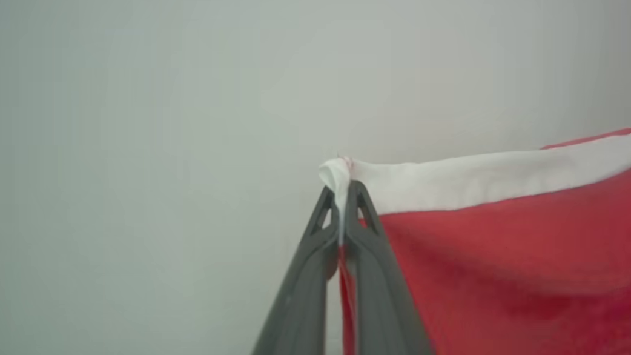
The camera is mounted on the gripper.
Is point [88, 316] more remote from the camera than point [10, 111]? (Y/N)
Y.
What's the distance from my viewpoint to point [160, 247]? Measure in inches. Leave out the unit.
14.3
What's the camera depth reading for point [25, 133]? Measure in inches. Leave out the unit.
12.4
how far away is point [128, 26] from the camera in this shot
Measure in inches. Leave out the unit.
13.1
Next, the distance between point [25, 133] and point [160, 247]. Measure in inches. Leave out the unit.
7.1
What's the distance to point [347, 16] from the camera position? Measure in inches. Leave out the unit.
13.8
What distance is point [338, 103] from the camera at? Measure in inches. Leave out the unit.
14.0
